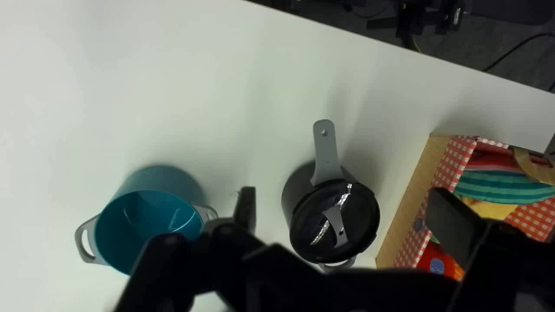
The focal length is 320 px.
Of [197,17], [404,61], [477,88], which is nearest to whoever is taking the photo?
[197,17]

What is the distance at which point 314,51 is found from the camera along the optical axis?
38.9 centimetres

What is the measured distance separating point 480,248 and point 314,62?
1.088 feet

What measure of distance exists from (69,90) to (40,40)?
0.182 feet

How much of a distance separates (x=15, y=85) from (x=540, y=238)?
2.266ft

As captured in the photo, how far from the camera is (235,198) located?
0.439m

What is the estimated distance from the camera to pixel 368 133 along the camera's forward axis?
441 millimetres

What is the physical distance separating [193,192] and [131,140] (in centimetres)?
9.8

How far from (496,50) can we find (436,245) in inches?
45.51

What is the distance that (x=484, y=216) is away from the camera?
0.459 metres

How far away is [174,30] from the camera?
13.91 inches

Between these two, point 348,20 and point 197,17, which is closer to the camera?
point 197,17

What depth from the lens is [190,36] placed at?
14.13 inches

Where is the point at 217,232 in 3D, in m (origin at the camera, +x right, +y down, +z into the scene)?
(-0.022, 0.027, 0.113)

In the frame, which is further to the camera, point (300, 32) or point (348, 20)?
point (348, 20)

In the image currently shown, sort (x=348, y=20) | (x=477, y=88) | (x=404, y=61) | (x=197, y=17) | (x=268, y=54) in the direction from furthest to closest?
(x=348, y=20) → (x=477, y=88) → (x=404, y=61) → (x=268, y=54) → (x=197, y=17)

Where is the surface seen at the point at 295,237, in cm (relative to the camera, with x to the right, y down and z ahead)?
(1.9, 9.4, 37.1)

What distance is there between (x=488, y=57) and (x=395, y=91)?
1.117 meters

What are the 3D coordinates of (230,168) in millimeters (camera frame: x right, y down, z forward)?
(-64, 15, 423)

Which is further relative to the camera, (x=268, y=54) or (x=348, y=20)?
(x=348, y=20)

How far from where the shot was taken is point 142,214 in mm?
421

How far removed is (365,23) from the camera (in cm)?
109.1

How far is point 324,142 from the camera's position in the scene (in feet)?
1.161
